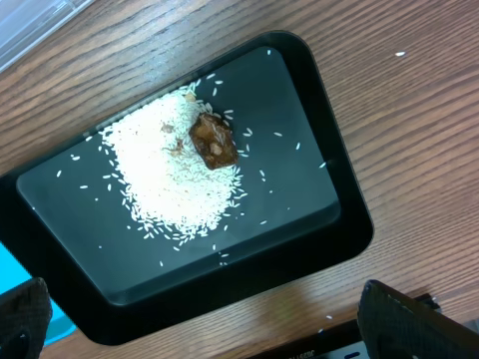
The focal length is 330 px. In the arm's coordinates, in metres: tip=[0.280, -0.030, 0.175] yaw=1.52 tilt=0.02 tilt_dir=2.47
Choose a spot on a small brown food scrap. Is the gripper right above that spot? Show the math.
Small brown food scrap: pixel (211, 134)
Where the gripper would land: (202, 138)
Error right in the image ≈ 0.007 m
Error up in the image ≈ 0.003 m
Image right, in the arm's axes = (cos(yaw), sin(yaw)) = (cos(1.52), sin(1.52)) = (0.051, 0.999)
Image up, in the arm's axes = (-sin(yaw), cos(yaw)) = (-0.999, 0.051)
Move = error right · image right + error up · image up = 0.007 · (0.051, 0.999) + 0.003 · (-0.999, 0.051) = (-0.003, 0.007) m
Target = tip + move = (0.280, -0.030) + (-0.003, 0.007) = (0.277, -0.023) m
Distance to move = √((-0.003)² + 0.007²) = 0.008 m
Lined up (within 0.02 m)? 0.008 < 0.02, so yes
